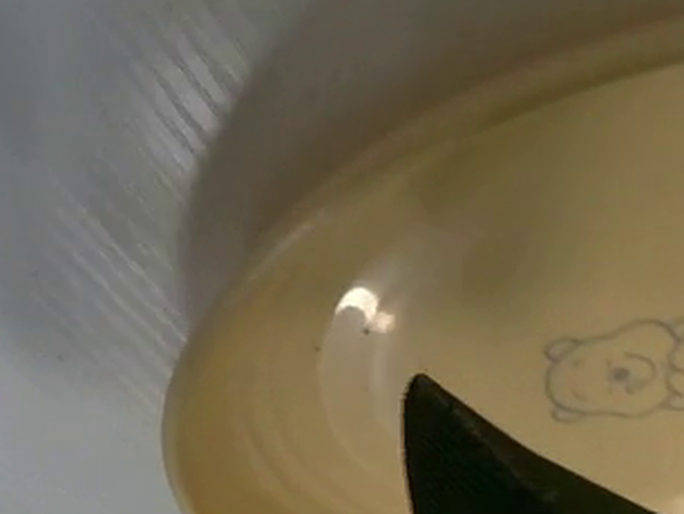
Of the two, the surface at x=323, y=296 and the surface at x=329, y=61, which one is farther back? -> the surface at x=323, y=296
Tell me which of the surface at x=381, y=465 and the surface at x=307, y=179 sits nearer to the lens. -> the surface at x=307, y=179
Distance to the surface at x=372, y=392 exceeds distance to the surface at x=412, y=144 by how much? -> 0.051m
